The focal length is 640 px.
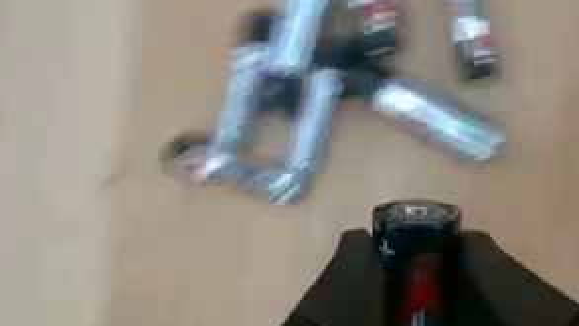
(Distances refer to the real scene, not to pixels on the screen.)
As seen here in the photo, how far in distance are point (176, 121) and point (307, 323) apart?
152mm

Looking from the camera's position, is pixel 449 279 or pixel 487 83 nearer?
pixel 449 279

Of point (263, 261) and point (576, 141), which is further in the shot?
point (263, 261)

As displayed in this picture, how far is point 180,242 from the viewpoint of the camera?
0.703ft

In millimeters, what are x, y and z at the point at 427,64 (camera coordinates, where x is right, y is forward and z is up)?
(43, 196, 31)

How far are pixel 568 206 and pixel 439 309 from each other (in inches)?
4.09

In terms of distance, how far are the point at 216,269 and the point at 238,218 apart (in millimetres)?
18

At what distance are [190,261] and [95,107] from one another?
6.2 centimetres

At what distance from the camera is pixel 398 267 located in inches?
3.95

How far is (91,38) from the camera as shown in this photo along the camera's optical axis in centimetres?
22.7

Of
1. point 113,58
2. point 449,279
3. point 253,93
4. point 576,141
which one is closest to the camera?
point 449,279

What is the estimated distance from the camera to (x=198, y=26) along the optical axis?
0.711 ft

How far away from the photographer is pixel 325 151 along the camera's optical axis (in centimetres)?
20.3

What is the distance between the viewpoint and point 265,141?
20.8 cm

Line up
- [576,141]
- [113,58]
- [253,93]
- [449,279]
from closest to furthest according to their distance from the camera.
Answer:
[449,279] < [576,141] < [253,93] < [113,58]

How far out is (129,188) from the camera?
0.723 feet

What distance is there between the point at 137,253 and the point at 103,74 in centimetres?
6.2

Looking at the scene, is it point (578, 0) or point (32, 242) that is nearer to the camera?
point (578, 0)

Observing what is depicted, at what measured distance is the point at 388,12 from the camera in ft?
0.628

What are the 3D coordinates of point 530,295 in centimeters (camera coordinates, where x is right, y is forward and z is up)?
(3.1, 7.8, -1.7)

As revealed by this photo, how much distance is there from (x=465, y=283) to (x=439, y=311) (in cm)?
1.4

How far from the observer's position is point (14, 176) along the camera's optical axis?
23.2 cm

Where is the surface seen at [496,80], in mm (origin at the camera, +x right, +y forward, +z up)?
(64, 190, 25)
